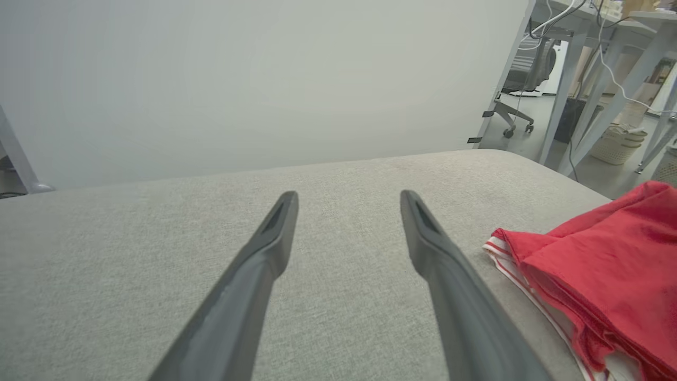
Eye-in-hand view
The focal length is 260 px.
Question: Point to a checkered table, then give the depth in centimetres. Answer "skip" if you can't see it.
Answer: skip

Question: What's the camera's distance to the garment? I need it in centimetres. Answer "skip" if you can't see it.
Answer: ~22.0 centimeters

